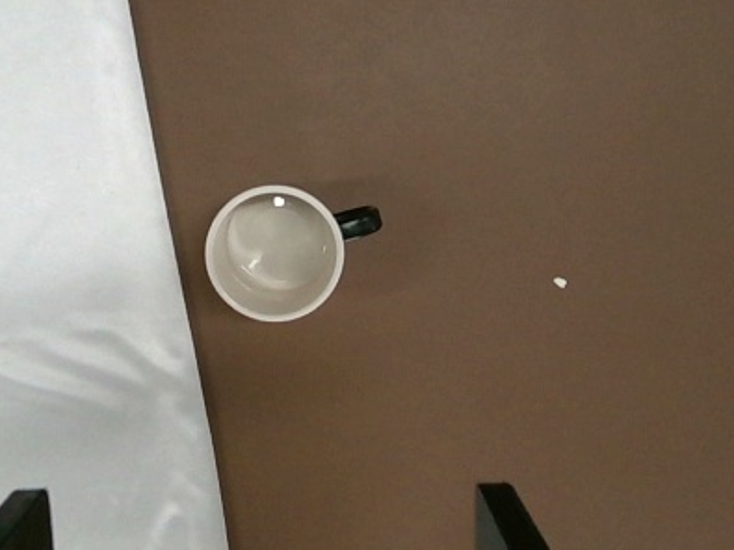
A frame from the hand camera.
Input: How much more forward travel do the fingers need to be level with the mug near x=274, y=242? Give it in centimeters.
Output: About 41.6 cm, forward only.
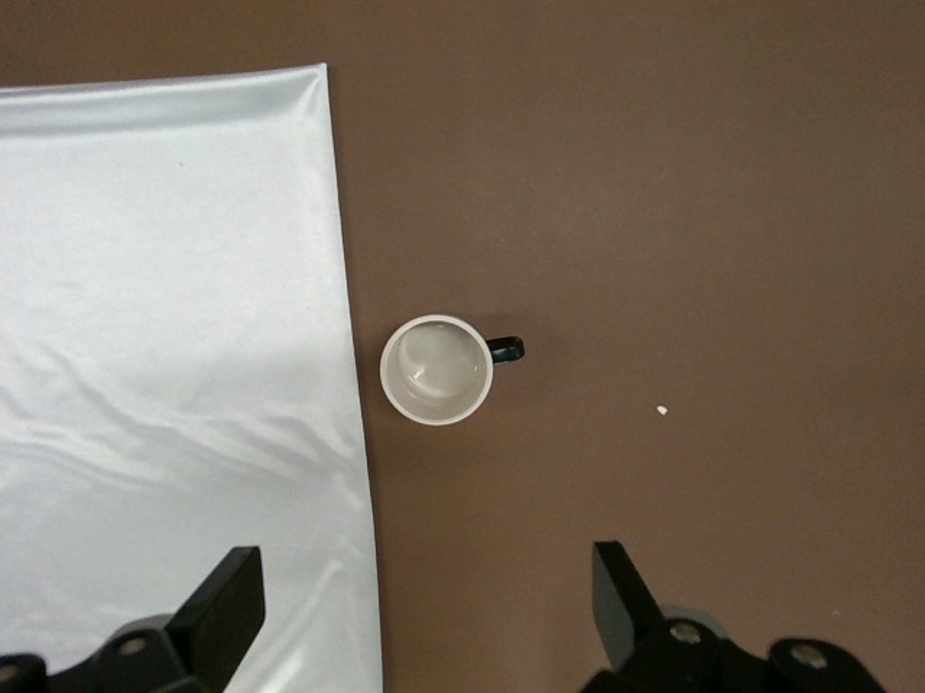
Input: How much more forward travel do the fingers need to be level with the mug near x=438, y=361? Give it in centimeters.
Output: About 39.6 cm, forward only.
